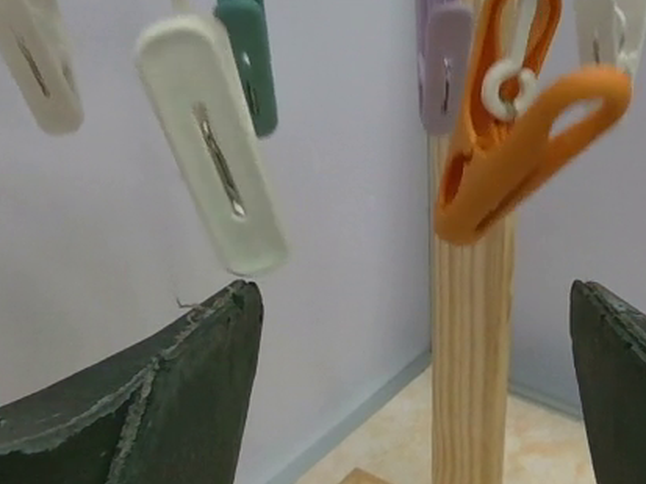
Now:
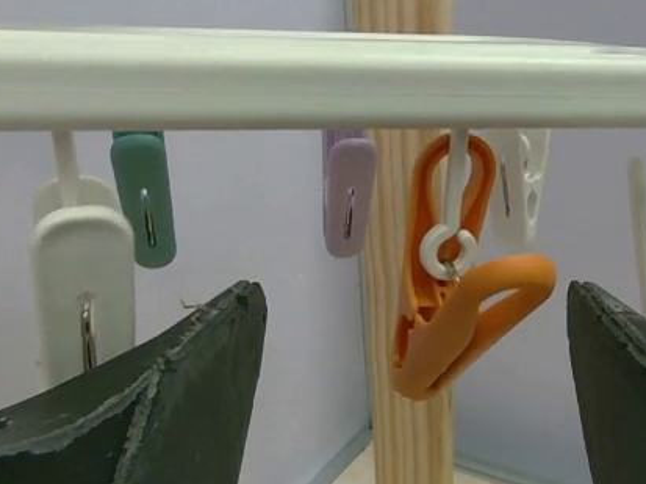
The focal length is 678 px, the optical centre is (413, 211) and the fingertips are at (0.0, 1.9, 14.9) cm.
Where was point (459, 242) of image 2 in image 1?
[519, 81]
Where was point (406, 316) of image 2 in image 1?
[463, 152]
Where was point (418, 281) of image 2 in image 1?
[477, 120]
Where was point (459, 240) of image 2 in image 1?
[519, 80]
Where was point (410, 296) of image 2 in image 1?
[469, 135]
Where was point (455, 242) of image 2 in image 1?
[516, 81]
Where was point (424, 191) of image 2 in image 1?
[492, 26]
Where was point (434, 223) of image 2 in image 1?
[498, 57]
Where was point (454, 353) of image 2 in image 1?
[511, 184]
